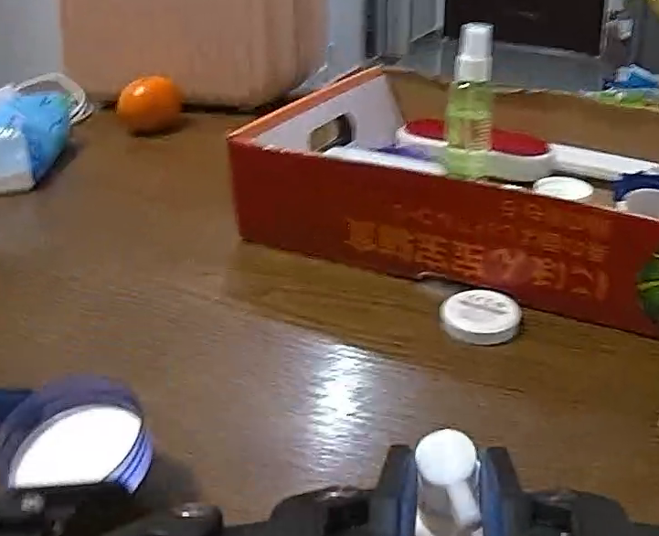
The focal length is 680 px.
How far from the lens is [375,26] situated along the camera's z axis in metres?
3.760

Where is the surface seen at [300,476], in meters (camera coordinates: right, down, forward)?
(-0.013, 0.082, 0.264)

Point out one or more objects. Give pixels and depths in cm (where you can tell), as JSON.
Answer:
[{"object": "red box", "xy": [501, 238], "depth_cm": 34.4}, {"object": "small round tin", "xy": [480, 317], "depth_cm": 33.8}, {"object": "white bottle", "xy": [446, 498]}]

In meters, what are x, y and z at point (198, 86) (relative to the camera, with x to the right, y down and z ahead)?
(-0.140, -0.188, 0.687)

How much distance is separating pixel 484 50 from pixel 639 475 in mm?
303

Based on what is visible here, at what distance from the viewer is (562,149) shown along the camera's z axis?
1.677 ft

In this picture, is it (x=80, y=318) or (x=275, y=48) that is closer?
(x=80, y=318)

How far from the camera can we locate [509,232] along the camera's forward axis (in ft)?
1.116

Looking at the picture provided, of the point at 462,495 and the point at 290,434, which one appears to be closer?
the point at 462,495

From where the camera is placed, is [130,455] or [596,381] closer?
[130,455]

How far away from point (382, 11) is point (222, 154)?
3529mm

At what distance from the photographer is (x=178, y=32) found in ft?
2.184

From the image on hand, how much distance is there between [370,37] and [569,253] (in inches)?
144.37

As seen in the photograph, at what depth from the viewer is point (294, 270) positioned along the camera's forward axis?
0.407 metres

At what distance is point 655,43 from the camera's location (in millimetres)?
2649

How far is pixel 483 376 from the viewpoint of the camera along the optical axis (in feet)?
1.024

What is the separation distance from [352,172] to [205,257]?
0.116 m

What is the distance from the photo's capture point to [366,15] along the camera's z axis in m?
3.625
